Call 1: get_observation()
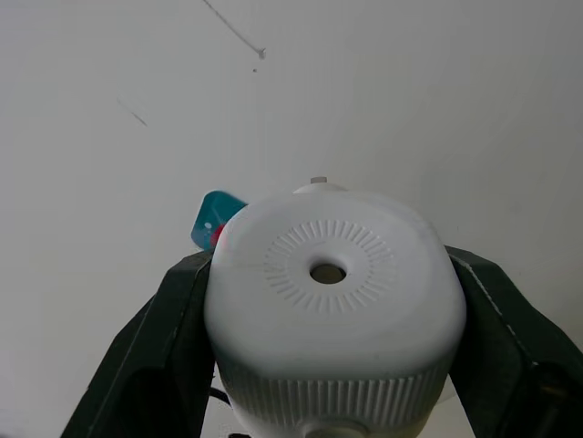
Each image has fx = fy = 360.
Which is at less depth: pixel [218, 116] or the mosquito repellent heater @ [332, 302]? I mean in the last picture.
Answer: mosquito repellent heater @ [332, 302]
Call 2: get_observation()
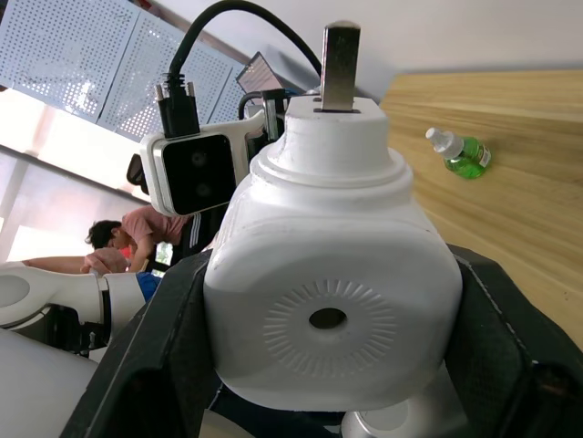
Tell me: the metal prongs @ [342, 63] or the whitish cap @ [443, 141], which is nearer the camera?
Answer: metal prongs
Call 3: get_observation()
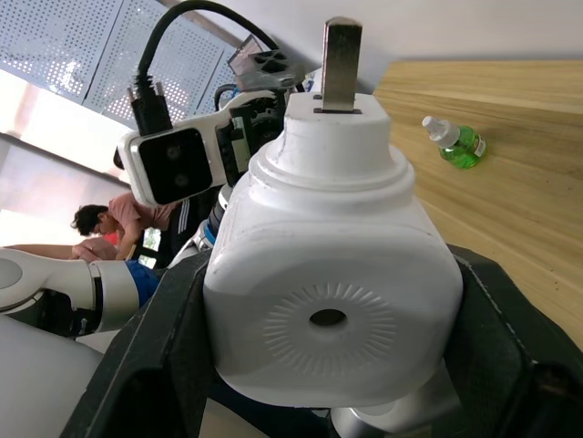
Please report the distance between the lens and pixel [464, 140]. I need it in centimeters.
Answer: 38.5
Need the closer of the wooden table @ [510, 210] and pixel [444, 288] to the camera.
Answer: pixel [444, 288]
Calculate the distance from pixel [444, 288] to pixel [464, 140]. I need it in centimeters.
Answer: 36.5
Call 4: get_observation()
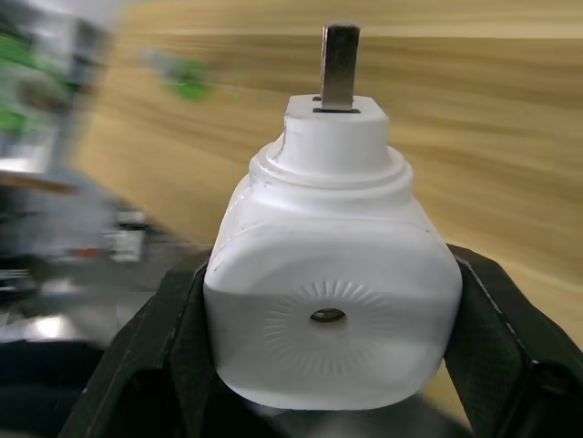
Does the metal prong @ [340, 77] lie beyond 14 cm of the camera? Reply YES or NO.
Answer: NO
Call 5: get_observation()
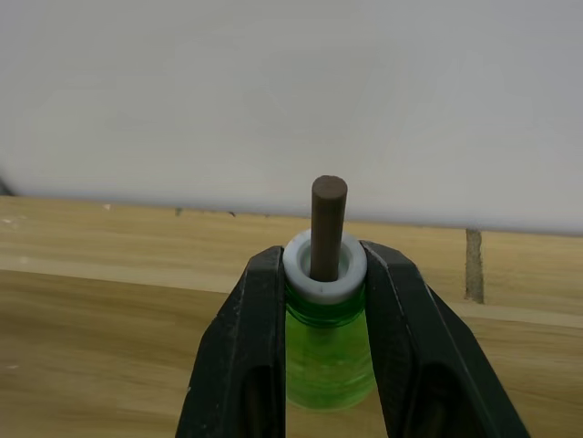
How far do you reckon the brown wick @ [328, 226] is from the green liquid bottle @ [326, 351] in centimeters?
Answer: 3.7
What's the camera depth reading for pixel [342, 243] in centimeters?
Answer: 8.8
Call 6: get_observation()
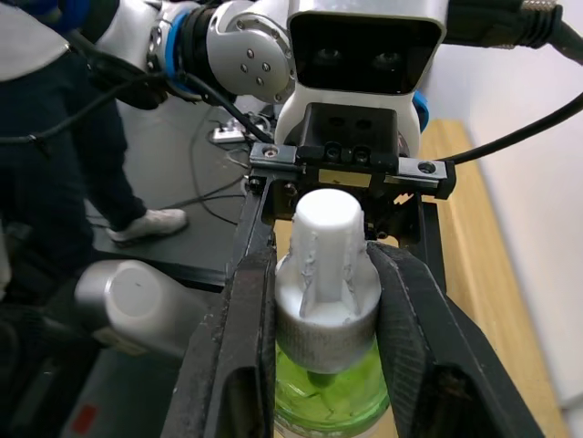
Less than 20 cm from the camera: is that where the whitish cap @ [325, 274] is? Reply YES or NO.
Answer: YES
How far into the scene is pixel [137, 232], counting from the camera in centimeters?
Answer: 113.9
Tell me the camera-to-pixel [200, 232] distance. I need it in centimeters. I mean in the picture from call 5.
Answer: 20.1
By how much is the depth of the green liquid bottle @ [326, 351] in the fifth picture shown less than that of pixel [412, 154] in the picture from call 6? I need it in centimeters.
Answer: 6.7
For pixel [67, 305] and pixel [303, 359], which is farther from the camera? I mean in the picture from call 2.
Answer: pixel [67, 305]
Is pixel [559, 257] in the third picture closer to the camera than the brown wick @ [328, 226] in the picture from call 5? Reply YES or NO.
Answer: NO
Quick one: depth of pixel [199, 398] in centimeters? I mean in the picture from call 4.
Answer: 7.0
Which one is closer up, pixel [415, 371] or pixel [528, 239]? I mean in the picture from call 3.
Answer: pixel [415, 371]
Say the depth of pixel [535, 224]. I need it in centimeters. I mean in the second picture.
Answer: 32.3
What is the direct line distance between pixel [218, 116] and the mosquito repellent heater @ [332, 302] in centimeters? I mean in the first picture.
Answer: 23.6
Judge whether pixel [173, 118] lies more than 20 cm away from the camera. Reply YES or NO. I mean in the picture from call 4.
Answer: YES
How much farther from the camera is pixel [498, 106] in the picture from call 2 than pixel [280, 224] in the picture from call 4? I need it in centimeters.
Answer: 34.4
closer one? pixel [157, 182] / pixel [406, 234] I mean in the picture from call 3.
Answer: pixel [406, 234]
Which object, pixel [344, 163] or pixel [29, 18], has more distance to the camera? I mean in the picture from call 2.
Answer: pixel [29, 18]
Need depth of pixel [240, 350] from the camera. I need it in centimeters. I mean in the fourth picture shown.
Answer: 7.9
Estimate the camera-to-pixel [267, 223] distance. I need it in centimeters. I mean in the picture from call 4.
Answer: 6.9
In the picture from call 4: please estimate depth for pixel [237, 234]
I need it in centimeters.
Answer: 7.1
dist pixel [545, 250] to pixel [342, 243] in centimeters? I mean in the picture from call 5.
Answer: 14.7
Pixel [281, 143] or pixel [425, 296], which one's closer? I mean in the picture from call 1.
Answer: pixel [425, 296]
